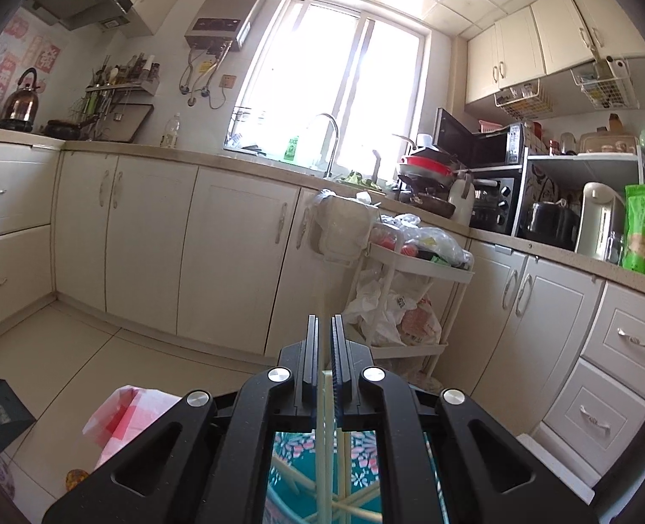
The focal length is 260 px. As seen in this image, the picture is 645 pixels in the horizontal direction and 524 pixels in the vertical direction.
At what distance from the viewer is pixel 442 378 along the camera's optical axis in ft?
3.188

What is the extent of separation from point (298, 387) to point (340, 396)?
1.4cm

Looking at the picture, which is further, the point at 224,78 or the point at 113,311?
the point at 224,78

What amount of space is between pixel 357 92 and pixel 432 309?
1.367 m

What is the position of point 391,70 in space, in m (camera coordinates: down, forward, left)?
(-1.318, 1.401, -0.477)

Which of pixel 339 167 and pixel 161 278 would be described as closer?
pixel 161 278

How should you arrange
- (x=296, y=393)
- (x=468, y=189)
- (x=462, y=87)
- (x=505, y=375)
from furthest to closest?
(x=462, y=87), (x=468, y=189), (x=505, y=375), (x=296, y=393)

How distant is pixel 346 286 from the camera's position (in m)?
0.967

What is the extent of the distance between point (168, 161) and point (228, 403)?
3.139 ft

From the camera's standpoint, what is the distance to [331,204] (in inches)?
30.37

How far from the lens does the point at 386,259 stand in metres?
0.728

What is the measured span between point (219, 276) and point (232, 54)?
4.300 ft

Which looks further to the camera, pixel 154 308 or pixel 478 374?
pixel 154 308

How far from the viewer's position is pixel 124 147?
0.710 m

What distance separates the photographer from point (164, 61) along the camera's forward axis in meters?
1.025

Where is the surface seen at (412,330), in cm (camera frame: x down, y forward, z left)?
(25.6, 90.8, -33.3)

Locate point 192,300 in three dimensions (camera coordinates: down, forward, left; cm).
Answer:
(14.8, 90.0, 49.3)

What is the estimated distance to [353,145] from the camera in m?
1.471

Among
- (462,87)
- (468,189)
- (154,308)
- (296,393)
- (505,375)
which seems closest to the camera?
(296,393)

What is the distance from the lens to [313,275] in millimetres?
944

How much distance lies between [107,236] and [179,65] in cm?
111.9

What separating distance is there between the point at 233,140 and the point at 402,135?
1057mm

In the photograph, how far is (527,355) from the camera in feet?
1.987
